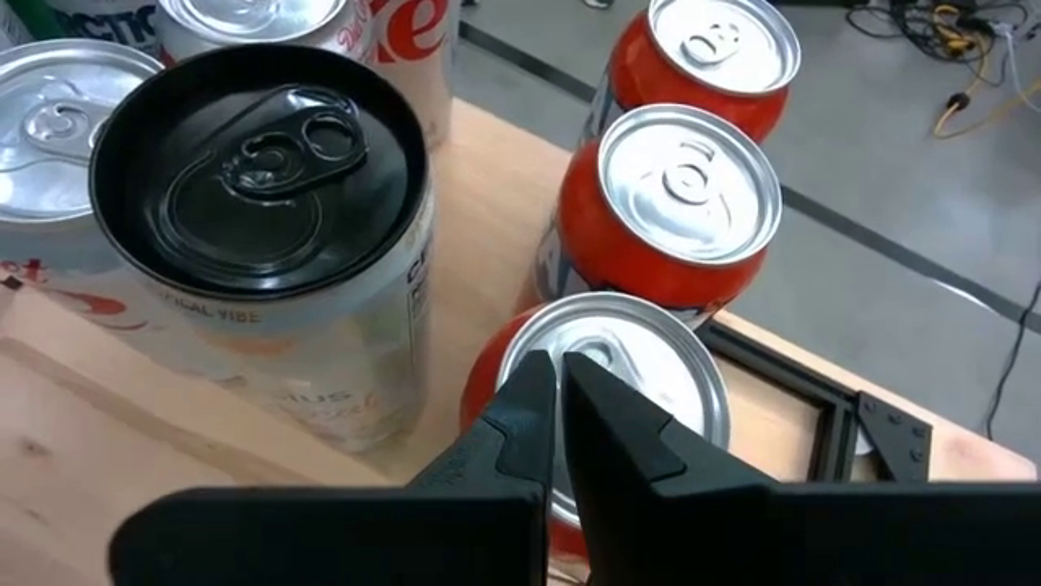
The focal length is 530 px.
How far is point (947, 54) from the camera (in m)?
2.04
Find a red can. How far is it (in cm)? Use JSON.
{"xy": [667, 218], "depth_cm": 14.2}
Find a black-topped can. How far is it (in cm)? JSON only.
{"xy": [262, 196], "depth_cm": 8.7}
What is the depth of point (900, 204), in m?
1.68
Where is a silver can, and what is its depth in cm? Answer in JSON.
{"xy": [67, 78], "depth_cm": 12.9}
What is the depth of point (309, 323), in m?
0.09
